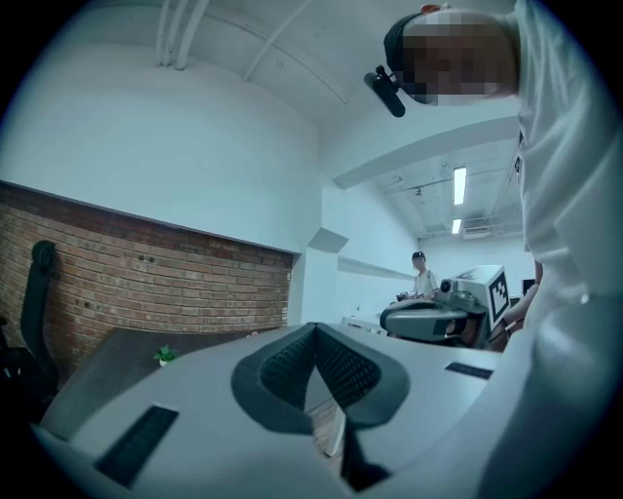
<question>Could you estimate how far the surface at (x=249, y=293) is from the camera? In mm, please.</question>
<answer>It's roughly 1038 millimeters from the lens.</answer>
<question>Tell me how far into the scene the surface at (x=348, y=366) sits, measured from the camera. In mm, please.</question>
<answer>69 millimeters, roughly.</answer>
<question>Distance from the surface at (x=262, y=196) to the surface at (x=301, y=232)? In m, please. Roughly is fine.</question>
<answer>I get 0.44 meters.</answer>
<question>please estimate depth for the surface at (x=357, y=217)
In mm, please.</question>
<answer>Looks like 1917 millimeters.</answer>
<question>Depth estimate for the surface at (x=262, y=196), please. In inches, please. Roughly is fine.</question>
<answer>I'd say 41 inches.</answer>
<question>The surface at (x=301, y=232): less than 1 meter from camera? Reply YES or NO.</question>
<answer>NO</answer>
